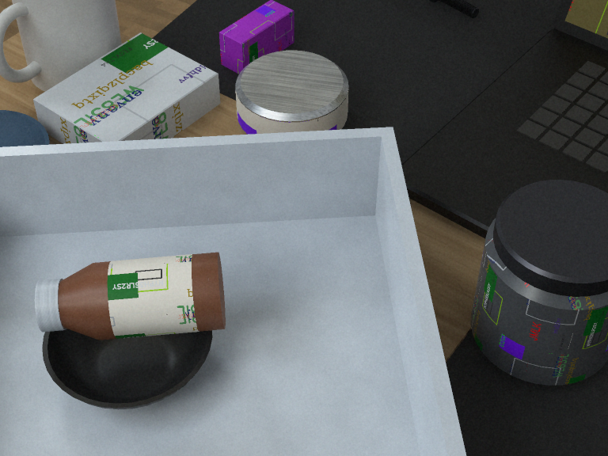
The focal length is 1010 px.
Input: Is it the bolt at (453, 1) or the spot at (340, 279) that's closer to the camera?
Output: The spot at (340, 279).
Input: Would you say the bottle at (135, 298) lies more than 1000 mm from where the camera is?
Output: No.
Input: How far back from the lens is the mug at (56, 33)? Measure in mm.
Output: Roughly 754 mm.
